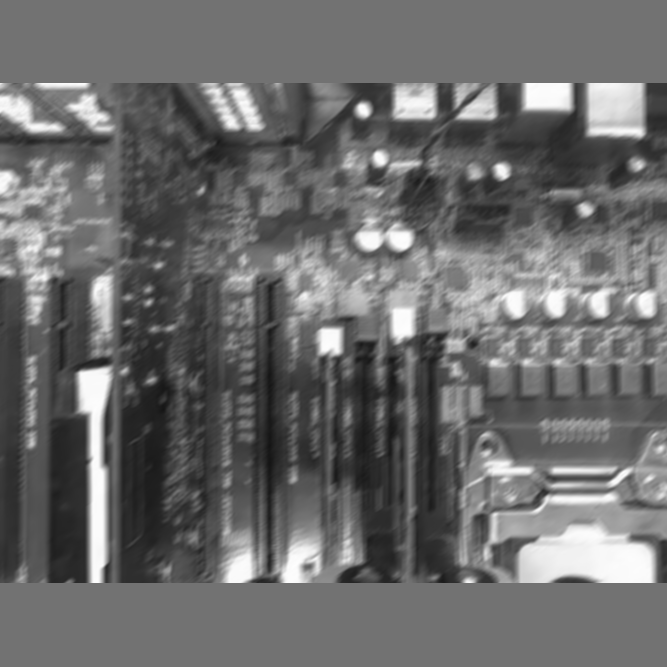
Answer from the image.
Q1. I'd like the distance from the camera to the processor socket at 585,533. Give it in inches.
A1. 7.0

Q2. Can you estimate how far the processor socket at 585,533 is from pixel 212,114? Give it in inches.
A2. 6.5

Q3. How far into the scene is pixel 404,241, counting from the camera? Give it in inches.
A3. 6.9

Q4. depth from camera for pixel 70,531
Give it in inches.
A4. 4.6

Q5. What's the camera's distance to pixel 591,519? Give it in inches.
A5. 7.0

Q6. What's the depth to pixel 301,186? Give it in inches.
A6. 7.3

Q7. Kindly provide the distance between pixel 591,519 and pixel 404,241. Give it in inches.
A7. 4.1

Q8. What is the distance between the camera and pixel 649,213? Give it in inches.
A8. 7.2

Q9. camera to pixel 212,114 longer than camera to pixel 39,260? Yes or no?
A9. no

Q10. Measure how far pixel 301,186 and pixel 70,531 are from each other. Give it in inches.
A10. 4.6

